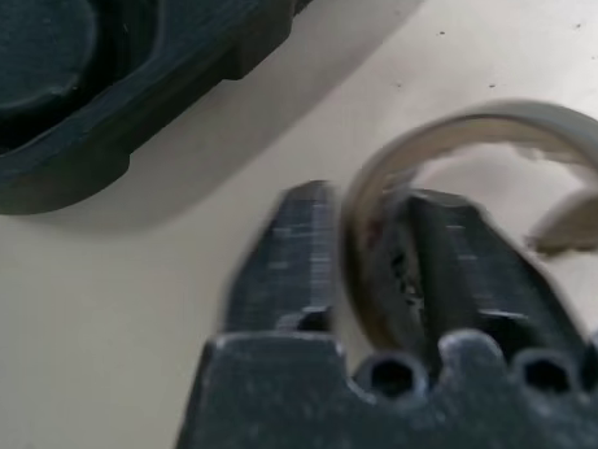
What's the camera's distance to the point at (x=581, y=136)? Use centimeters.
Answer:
8.7 cm
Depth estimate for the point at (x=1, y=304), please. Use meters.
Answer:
0.109 m
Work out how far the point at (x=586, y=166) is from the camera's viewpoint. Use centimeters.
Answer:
8.1 cm
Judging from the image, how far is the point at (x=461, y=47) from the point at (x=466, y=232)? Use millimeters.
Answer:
65 mm
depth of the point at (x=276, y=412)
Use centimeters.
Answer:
4.8 cm
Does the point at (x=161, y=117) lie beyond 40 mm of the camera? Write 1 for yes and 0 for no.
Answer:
1
